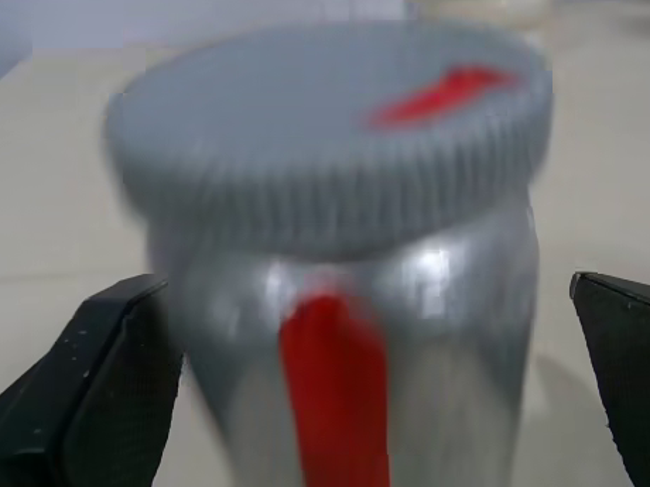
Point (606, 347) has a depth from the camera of 8.5cm.
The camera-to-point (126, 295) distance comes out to 7.6cm.
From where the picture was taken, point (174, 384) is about 8.3cm away.
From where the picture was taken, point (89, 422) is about 6.2cm away.
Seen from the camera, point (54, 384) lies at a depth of 6.3cm.
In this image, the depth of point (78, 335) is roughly 7.1cm.
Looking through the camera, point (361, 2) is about 57.7cm away.
